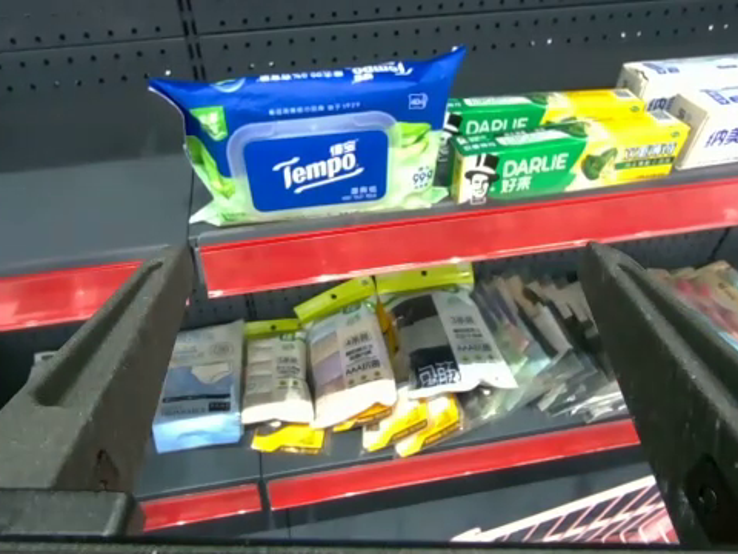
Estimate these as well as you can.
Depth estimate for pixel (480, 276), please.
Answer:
I'd estimate 76.5 cm.
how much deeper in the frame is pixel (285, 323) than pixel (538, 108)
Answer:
Pixel (285, 323) sits 43.1 cm further back.
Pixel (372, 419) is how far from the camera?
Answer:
61.1 cm or so.
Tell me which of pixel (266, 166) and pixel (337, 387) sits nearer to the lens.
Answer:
Pixel (266, 166), by the look of it.
